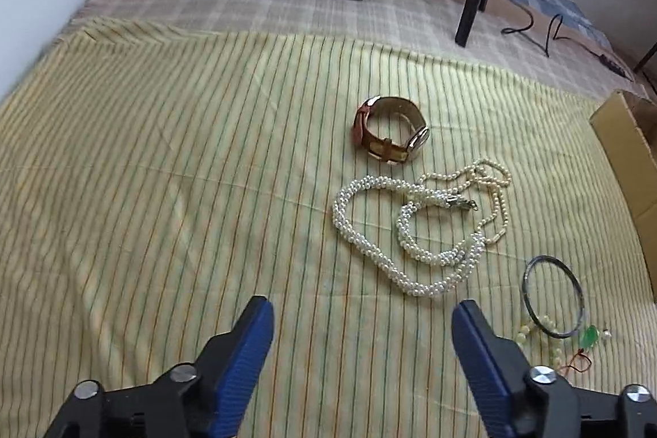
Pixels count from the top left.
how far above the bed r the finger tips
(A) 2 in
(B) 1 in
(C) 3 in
C
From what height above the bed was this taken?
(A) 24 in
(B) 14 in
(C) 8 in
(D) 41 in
C
